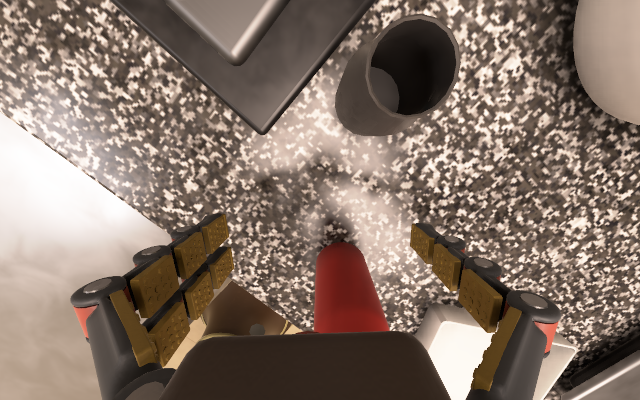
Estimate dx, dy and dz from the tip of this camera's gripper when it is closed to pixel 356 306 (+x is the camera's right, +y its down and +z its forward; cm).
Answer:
(2.4, 4.3, -1.7)

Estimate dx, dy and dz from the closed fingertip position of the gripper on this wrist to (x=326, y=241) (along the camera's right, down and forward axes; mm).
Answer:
(7, 17, 77)

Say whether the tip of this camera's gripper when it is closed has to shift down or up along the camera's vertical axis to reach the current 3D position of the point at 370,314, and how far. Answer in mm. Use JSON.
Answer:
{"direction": "down", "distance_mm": 47}

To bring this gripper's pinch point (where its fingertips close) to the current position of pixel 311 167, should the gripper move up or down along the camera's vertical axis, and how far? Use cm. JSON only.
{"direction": "up", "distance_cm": 6.0}

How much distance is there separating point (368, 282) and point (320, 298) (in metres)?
0.042

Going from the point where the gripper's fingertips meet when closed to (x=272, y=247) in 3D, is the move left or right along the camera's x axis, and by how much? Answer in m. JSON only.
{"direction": "left", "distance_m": 0.052}

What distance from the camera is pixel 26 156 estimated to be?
0.259m

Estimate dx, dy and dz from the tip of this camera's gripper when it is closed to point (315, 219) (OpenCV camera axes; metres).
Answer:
(-0.005, -0.007, 0.070)

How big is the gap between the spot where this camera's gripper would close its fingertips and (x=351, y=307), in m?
0.051

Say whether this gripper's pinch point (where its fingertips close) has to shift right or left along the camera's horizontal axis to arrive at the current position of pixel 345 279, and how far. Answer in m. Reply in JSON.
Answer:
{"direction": "right", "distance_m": 0.020}

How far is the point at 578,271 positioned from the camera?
0.831 feet

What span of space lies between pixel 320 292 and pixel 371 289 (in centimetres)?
4.0

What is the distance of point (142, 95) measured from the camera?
20.4 centimetres

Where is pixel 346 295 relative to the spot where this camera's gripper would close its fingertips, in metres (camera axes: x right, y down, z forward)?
(0.019, 0.040, -0.006)

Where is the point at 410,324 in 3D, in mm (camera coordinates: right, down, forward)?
(110, 152, 274)

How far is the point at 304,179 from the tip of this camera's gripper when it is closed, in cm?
7.8

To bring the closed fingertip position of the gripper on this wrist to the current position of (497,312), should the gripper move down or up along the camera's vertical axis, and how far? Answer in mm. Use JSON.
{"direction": "down", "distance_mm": 17}

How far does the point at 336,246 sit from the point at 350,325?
98mm

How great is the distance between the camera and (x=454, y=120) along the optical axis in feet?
0.687

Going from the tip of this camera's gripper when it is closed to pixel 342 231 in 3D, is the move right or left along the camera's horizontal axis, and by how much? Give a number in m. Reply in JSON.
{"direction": "right", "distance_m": 0.024}
